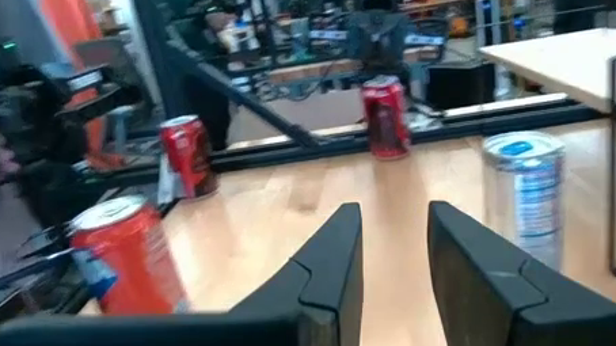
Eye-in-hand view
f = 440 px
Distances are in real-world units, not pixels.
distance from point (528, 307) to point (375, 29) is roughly 0.536 meters
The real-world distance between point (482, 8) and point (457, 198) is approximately 3.768 meters.
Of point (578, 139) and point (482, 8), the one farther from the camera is point (482, 8).
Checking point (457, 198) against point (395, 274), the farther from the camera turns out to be point (457, 198).
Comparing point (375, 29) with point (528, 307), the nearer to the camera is point (528, 307).
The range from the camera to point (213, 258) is 0.518 meters.
